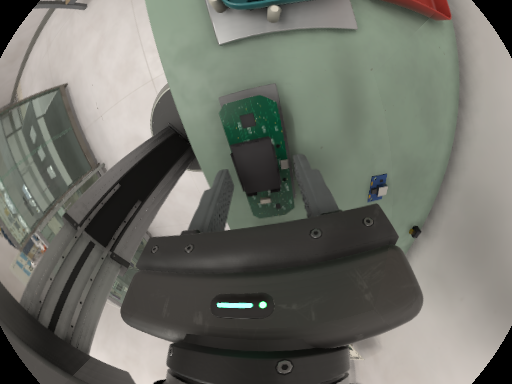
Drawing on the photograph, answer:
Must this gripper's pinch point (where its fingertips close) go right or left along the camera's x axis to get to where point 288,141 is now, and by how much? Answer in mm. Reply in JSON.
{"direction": "right", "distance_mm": 28}

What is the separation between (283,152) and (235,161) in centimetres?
4.2

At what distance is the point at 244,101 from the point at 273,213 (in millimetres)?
117

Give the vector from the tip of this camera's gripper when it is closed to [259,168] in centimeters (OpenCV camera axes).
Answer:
(-0.2, -0.3, 0.4)

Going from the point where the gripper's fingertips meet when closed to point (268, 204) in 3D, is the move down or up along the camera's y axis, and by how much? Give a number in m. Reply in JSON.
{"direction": "down", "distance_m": 0.031}

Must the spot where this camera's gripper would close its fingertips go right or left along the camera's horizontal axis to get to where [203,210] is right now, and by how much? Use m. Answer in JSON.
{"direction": "left", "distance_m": 0.039}

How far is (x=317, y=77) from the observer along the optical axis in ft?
0.434

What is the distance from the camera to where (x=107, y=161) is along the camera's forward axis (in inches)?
44.68

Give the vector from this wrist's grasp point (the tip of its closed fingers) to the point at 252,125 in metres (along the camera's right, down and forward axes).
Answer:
(-0.008, -0.035, -0.021)

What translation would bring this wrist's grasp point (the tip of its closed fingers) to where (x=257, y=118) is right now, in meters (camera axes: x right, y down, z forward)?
(-0.004, -0.040, -0.023)

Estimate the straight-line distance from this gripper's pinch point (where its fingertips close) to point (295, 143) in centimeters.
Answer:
5.4

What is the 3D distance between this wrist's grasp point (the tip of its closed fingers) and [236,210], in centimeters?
9.7

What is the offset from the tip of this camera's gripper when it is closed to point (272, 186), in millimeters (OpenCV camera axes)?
(10, 13, 15)

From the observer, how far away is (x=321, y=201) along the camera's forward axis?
0.087 m

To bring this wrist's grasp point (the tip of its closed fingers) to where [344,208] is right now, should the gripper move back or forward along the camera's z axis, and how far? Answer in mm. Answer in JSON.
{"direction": "forward", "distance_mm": 74}

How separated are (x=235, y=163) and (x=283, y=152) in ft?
0.140

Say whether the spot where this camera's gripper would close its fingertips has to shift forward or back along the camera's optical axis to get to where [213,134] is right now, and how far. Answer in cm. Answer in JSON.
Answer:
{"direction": "forward", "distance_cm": 2.0}

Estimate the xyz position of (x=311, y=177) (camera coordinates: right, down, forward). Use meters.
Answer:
(0.035, -0.009, 0.107)

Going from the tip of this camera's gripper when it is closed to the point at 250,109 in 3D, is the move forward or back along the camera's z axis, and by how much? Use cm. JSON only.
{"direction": "back", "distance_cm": 2.7}

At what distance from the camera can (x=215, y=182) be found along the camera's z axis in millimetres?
134
